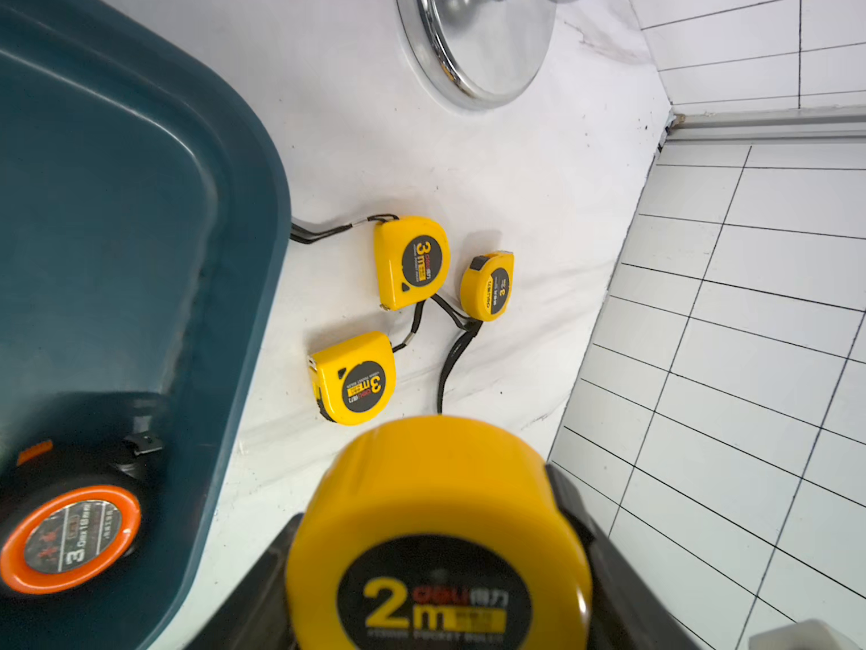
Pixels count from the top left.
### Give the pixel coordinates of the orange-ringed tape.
column 67, row 535

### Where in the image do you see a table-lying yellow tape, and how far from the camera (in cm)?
column 413, row 263, 27.0 cm

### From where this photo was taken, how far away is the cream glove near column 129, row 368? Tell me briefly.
The camera can't see the cream glove from here.

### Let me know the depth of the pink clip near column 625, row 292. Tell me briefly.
I can't find the pink clip in this picture.

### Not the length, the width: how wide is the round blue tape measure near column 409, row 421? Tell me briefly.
I can't tell, because I don't see any round blue tape measure.

